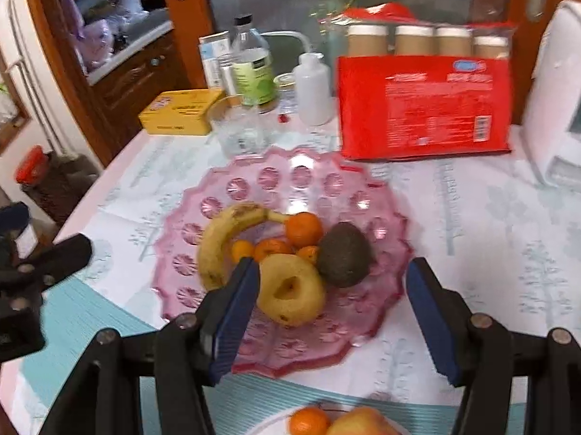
If the arm swaps the places of the dark avocado and the banana, which way does the banana travel in the image, right or left? Answer: Right.
After turning this image a quarter turn counterclockwise, is the dark avocado below or above the banana? Answer: Above.
